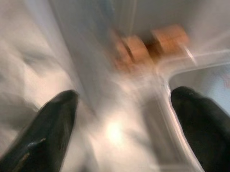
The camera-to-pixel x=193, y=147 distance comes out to 3.1 inches.
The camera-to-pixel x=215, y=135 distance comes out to 2.4 inches.
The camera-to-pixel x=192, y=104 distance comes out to 3.0 inches.
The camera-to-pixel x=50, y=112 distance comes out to 2.7 inches.
